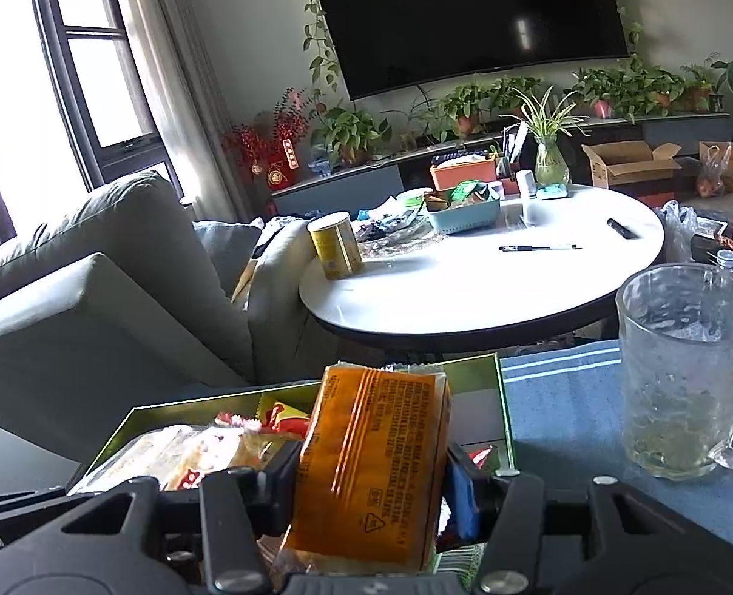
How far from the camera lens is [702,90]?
1754 mm

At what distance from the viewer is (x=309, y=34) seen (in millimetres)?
2031

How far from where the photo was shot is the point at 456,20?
76.41 inches

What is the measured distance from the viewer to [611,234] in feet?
2.352

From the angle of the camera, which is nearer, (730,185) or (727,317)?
(727,317)

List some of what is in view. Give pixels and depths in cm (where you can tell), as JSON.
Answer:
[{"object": "glass mug", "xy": [689, 370]}, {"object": "blue cloth", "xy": [579, 413], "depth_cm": 26.2}]

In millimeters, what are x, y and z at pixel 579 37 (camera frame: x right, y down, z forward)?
(1100, -1404, 1897)

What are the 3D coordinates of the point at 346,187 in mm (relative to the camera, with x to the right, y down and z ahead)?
(-97, -544, 2175)

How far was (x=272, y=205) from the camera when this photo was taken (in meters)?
2.245

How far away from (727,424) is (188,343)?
0.576m

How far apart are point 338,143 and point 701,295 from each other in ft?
6.931

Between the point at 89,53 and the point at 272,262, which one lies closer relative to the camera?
the point at 272,262

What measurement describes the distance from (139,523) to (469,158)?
1130mm

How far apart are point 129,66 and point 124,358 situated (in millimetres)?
2002

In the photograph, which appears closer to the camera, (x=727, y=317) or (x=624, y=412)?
(x=727, y=317)

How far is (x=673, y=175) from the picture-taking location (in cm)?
167.9

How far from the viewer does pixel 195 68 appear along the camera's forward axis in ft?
6.512

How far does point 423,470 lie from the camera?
113 mm
